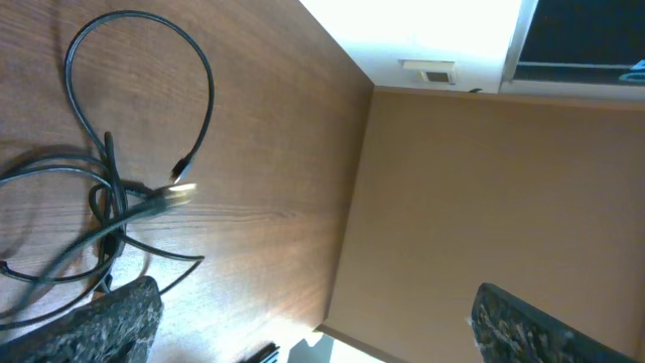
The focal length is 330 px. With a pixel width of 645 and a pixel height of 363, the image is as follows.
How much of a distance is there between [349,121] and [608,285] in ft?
2.50

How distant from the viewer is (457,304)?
3.039 ft

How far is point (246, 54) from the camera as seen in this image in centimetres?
51.3

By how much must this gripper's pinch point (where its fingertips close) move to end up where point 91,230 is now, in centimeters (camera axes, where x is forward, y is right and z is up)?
(25.5, -25.0, -1.9)

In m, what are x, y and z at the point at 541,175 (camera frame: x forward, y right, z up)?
(0.859, 0.579, 0.016)

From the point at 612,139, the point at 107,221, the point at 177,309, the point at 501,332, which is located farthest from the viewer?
the point at 612,139

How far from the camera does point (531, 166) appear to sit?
2.858 feet

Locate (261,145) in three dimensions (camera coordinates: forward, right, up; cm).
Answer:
(59.2, -11.1, 6.6)

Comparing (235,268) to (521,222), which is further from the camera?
(521,222)

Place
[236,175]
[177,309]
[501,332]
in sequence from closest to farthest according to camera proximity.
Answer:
[501,332]
[177,309]
[236,175]

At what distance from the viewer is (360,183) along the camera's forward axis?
1.08 meters

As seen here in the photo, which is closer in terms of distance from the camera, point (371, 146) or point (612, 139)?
point (612, 139)

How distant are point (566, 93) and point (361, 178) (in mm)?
607

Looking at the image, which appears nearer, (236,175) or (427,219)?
(236,175)

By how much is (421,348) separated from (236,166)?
79.2cm

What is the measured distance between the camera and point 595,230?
80.0cm

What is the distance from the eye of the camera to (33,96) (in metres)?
0.28

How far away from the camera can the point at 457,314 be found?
0.92 metres

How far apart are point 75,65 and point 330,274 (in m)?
0.87

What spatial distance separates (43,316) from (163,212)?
0.16m

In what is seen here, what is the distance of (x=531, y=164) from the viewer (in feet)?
2.86

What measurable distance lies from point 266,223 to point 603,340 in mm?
849

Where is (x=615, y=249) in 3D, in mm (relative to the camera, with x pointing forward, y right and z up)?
(781, 705, -163)

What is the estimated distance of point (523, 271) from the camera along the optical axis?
0.86 m

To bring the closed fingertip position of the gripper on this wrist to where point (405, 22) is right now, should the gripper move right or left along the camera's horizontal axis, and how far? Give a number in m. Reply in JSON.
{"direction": "right", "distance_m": 0.157}

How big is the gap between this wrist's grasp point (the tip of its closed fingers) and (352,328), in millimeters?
1065

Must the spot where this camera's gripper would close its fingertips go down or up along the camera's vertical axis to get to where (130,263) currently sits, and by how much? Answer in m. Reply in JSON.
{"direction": "down", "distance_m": 0.067}
